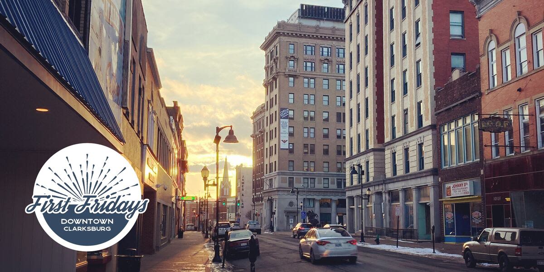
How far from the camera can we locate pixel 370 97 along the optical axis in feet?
198

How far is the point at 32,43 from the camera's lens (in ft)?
21.2

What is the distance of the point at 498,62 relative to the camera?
32094mm

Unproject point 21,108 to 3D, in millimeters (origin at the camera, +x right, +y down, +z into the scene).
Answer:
(-4254, -473, 8992)

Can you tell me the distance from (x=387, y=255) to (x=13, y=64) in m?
25.4

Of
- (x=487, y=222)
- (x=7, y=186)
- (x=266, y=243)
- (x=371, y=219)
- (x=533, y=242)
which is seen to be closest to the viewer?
(x=7, y=186)

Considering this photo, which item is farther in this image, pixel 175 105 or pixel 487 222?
pixel 175 105

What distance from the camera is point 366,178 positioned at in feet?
201

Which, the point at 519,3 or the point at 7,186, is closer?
the point at 7,186

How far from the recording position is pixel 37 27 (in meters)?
7.48

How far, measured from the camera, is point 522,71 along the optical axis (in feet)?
98.3

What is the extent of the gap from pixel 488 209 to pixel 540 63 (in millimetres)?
9595

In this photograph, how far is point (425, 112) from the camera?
44719 millimetres

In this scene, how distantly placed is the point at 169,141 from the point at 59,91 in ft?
129

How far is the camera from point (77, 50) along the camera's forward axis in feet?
36.8

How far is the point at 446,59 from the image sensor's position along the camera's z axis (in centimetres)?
4444

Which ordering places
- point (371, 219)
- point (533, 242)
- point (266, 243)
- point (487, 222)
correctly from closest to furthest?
point (533, 242) → point (487, 222) → point (266, 243) → point (371, 219)

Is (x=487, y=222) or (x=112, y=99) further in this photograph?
(x=487, y=222)

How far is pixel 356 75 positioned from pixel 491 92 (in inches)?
1306

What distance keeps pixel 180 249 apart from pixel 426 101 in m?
23.6

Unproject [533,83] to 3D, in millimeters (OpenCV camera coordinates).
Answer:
(14167, -2833, 28703)

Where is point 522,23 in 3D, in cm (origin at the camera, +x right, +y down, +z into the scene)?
(1414, -635, 2989)

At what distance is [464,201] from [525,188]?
29.2ft
